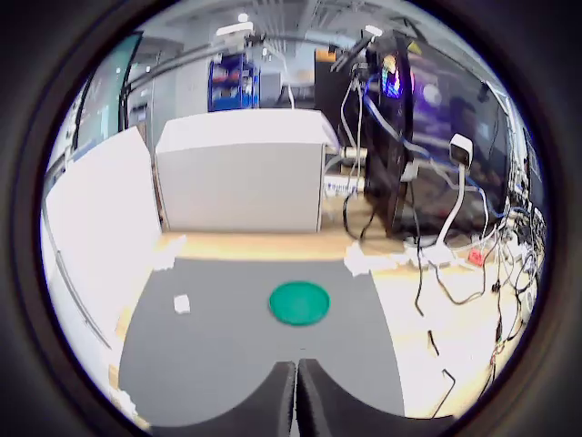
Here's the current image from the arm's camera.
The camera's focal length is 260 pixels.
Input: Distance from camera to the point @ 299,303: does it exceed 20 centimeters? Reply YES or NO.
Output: YES.
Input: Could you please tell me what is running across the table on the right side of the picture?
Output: Loose cables and wires
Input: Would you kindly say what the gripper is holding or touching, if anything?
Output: The gripper does not appear to be holding anything.
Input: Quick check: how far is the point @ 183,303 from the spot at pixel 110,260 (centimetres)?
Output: 15.1
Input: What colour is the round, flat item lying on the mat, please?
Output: Green
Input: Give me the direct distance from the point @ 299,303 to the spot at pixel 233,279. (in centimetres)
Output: 11.6
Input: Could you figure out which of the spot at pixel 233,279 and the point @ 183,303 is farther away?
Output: spot at pixel 233,279
